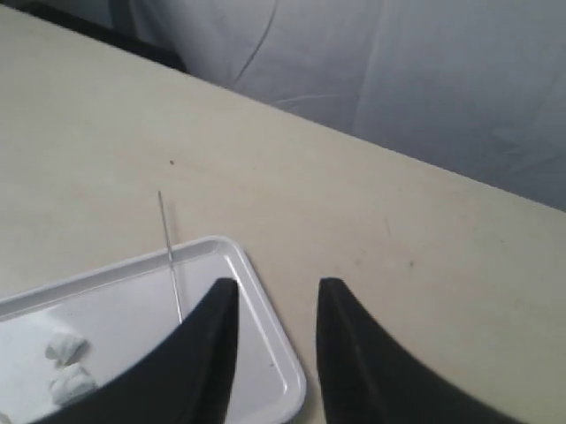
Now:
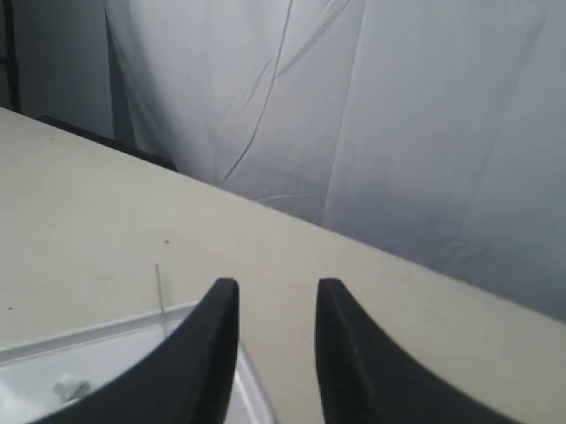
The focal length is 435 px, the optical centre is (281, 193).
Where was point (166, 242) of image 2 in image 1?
[170, 163]
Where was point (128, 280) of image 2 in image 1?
[129, 212]
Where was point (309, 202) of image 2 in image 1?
[340, 103]
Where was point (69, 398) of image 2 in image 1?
[65, 364]
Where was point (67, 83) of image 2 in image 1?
out of view
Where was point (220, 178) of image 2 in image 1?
[234, 75]
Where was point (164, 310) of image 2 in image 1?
[170, 249]
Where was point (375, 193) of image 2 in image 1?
[421, 91]
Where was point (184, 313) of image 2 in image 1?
[195, 252]
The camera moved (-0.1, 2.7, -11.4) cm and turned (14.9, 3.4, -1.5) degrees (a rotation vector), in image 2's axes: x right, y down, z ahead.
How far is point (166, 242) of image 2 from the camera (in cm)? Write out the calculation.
Match in image 1: (170, 163)
Lens distortion: small
Corrected for the turn = (170, 163) rotated by (-14.9, -3.4, 1.5) degrees = (139, 274)
Shift in y = 274 − 242 = 32 px
Pixels from centre = 274 − 193 = 81 px
Depth = (focal length × move down − pixels from centre × move ahead) / shift = (435 × 2.7 − 81 × (-11.4)) / 32 = (1174.5 − (-923.4)) / 32 = 2097.9 / 32 = 65.6 cm
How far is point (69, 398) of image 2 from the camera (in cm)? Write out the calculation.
Match in image 1: (65, 364)
Lens distortion: small
Corrected for the turn = (65, 364) rotated by (-14.9, -3.4, 1.5) degrees = (-13, 515)
Shift in y = 515 − 398 = 117 px
Pixels from centre = 515 − 193 = 322 px
Depth = (focal length × move down − pixels from centre × move ahead) / shift = (435 × 2.7 − 322 × (-11.4)) / 117 = (1174.5 − (-3670.8)) / 117 = 4845.3 / 117 = 41.4 cm
